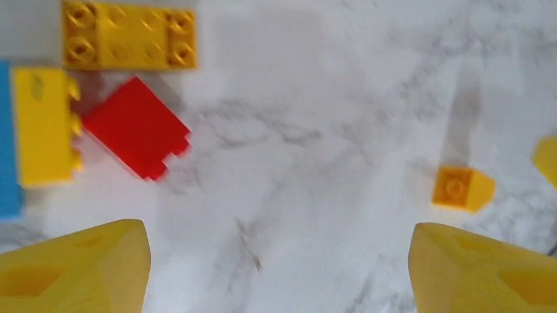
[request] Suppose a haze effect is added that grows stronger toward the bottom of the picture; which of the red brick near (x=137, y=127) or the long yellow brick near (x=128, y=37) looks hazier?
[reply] The red brick
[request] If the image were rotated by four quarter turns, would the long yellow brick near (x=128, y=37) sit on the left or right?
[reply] Left
